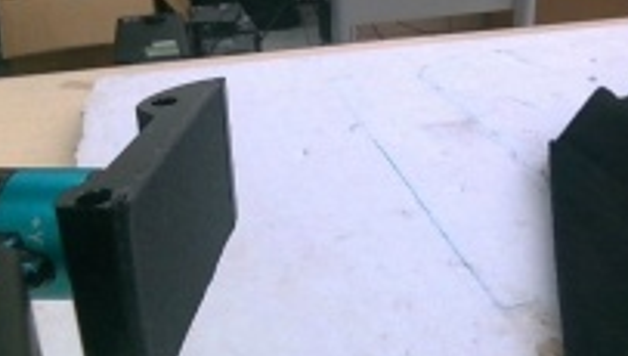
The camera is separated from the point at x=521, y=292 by 21 centimeters.
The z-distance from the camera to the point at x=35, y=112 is 38 centimeters.
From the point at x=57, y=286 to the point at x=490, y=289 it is 16 centimeters.
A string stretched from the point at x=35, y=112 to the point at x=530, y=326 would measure 29 centimeters.
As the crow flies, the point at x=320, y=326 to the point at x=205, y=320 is 3 centimeters.
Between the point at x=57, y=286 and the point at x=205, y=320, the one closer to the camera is the point at x=57, y=286.
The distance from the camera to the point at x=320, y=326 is 20 centimeters.
